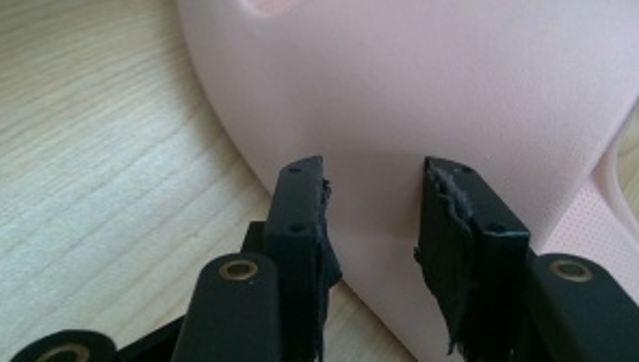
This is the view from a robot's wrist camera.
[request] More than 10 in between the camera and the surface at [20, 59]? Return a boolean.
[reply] False
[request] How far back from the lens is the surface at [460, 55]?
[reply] 3.7 in.
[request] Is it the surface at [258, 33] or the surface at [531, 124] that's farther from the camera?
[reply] The surface at [258, 33].
